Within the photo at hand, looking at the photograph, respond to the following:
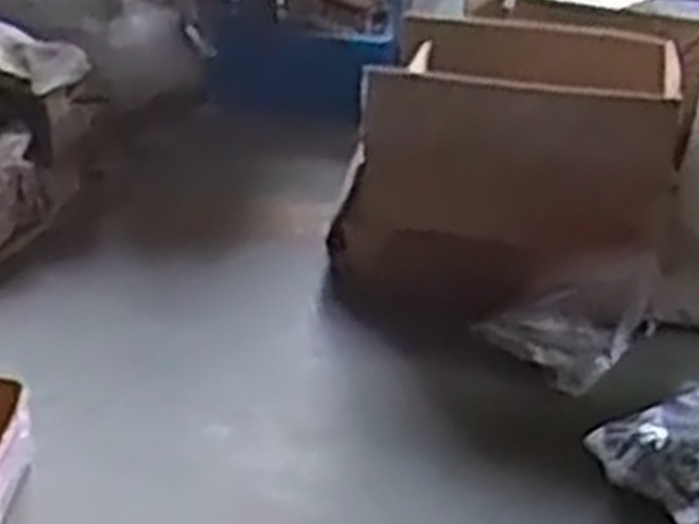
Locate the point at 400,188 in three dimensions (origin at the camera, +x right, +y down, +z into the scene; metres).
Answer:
(0.057, -0.083, 1.594)

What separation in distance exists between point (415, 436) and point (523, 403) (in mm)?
167

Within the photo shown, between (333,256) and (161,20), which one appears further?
(161,20)

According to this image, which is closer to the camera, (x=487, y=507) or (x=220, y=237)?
(x=487, y=507)

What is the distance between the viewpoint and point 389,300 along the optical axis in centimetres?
164.9

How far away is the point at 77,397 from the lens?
4.590 ft

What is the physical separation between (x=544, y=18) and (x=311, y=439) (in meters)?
0.674

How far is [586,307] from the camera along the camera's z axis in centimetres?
156.5

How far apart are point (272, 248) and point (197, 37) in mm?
514

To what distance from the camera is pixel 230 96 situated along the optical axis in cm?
209.9

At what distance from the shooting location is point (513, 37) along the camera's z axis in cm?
178.5

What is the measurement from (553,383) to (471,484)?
0.586 feet

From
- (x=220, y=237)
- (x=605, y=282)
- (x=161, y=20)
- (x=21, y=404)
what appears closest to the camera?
(x=21, y=404)

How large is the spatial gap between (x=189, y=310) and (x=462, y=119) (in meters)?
0.378

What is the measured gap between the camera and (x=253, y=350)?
151.0cm

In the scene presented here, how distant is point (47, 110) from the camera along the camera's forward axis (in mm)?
1745

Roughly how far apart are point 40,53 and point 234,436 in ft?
2.181

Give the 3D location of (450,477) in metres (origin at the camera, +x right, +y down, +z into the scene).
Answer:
(0.100, 0.213, 1.367)

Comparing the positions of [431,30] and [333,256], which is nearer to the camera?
[333,256]

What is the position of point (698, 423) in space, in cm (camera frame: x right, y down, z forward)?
(33.3, 15.6, 134.4)

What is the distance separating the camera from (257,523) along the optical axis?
126.6cm

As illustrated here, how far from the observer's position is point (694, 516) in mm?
1270

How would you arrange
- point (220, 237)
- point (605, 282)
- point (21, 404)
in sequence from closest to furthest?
point (21, 404) → point (605, 282) → point (220, 237)
